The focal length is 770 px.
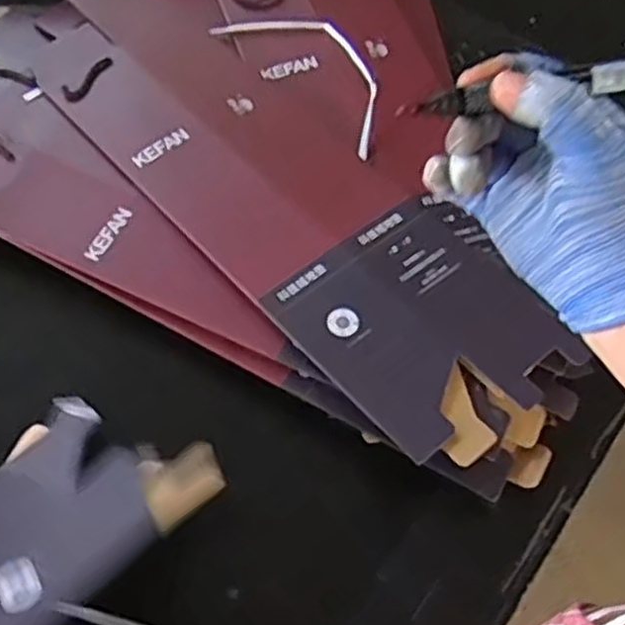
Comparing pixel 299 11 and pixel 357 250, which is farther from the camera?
pixel 299 11

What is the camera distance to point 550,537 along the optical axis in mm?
636

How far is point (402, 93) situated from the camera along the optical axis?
0.81 m

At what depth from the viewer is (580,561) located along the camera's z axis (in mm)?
1325

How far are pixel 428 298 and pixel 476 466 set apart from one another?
156 millimetres

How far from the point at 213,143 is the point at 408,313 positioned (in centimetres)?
26.8

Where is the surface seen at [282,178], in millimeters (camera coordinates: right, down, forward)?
(-30, -132, 765)

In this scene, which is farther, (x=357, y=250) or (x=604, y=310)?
(x=357, y=250)

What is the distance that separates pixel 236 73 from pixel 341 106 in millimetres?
118

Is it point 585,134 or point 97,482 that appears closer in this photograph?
point 585,134

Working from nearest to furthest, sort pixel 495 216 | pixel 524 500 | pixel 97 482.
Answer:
pixel 495 216 → pixel 97 482 → pixel 524 500

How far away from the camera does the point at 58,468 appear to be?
23.63 inches

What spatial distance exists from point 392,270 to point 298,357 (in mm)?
123

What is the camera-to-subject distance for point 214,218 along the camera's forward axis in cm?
72.8

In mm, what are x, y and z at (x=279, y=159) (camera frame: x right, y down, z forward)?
(-34, -153, 777)

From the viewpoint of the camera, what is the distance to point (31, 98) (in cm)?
79.0

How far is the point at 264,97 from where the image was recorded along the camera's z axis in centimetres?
81.1

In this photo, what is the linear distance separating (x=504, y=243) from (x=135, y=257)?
39.1 cm

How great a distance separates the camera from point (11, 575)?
0.49m

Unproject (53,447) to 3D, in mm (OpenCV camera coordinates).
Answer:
(-215, 112, 623)

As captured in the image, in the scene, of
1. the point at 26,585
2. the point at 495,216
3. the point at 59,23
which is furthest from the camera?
the point at 59,23

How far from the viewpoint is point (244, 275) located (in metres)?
0.69

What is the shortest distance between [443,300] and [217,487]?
264mm
